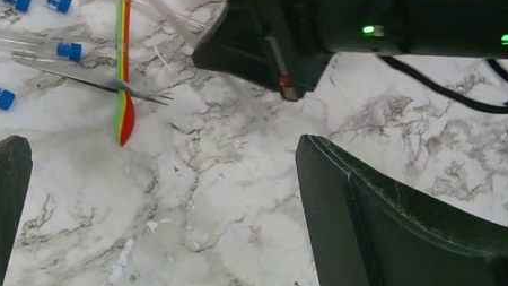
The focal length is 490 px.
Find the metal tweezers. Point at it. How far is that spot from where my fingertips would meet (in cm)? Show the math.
Where the fingertips would meet: pixel (165, 147), depth ~ 14.9 cm
Metal tweezers: pixel (53, 67), depth ~ 36.3 cm
Ahead = object depth - fingertip depth = 36.3 - 14.9 = 21.4 cm
Right of the fingertips ~ -9.4 cm
Down from the fingertips ~ -3.2 cm
Total distance = sqrt(ahead**2 + right**2 + down**2) = sqrt(21.4**2 + (-9.4)**2 + (-3.2)**2) = 23.6 cm
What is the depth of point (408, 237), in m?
0.079
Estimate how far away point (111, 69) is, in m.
0.383
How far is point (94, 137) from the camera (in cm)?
35.8
